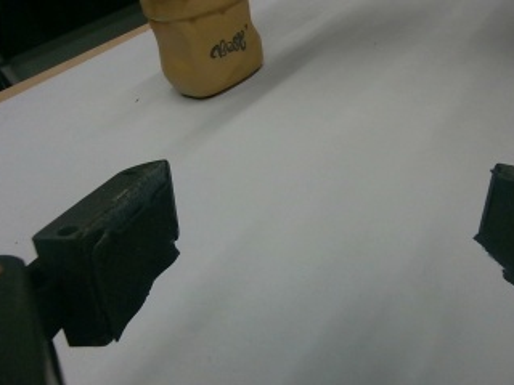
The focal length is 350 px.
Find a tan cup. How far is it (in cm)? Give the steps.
Location: (208, 36)
Edges: (160, 53), (252, 24)
Span in pixels = √((252 - 160)² + (53 - 24)²) = 96 px
True span ≈ 7.4 cm
Depth = focal length × true span / span in pixels = 350 × 7.4 / 96 = 27.0 cm
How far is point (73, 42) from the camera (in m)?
1.502
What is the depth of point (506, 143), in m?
0.192
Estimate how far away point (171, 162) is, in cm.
22.7
